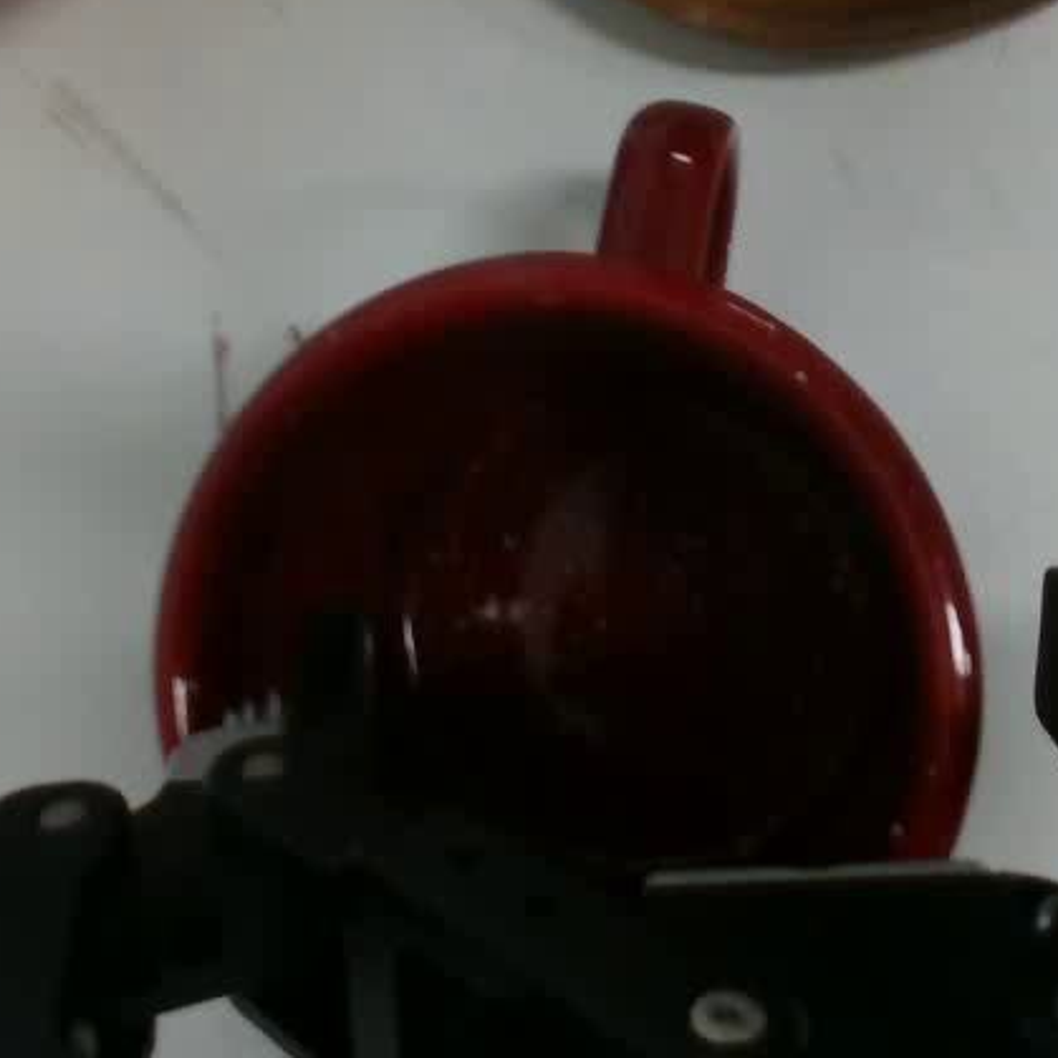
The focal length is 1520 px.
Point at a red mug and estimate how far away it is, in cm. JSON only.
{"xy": [650, 564], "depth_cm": 25.4}
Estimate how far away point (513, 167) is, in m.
0.27
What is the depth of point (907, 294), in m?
0.26
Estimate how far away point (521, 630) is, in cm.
25.8
